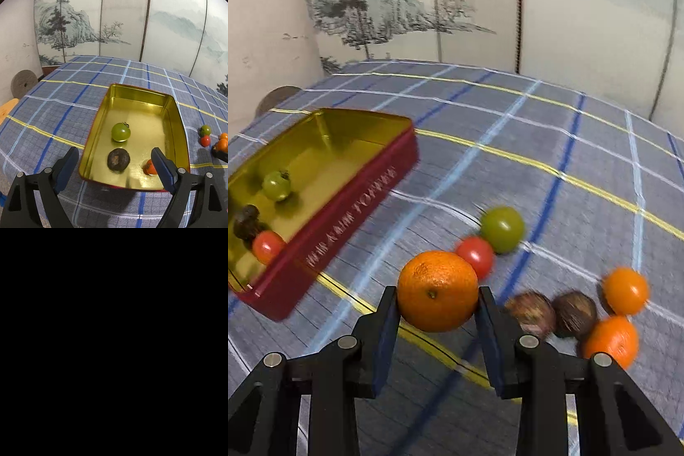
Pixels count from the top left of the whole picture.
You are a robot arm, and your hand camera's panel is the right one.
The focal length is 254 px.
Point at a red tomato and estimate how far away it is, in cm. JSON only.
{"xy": [476, 256], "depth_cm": 17.0}
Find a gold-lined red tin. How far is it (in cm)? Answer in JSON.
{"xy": [356, 212], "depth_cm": 21.4}
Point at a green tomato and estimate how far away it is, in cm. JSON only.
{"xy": [502, 229], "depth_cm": 17.9}
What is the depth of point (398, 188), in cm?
25.6
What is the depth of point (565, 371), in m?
0.06
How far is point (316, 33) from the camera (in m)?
1.21
